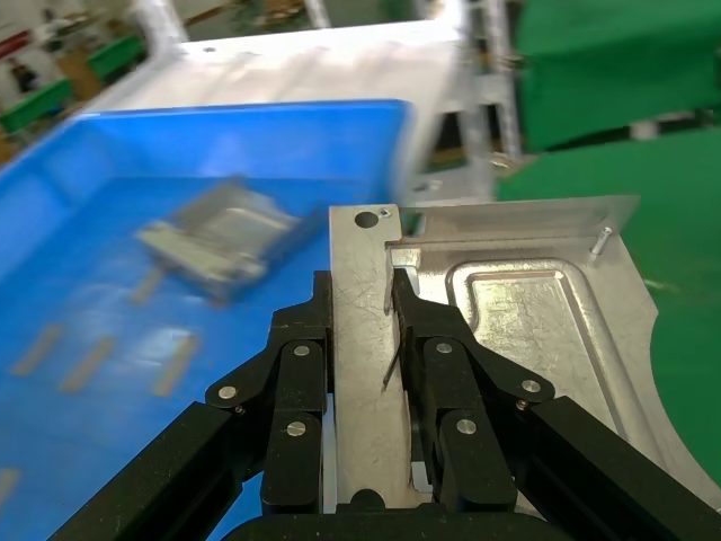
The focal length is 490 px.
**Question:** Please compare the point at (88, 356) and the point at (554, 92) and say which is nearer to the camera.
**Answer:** the point at (88, 356)

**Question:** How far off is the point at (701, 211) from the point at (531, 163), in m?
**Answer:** around 0.269 m

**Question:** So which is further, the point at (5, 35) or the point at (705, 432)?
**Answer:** the point at (5, 35)

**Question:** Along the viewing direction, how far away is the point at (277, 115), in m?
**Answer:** around 0.448 m

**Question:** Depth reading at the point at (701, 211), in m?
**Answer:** around 0.654 m

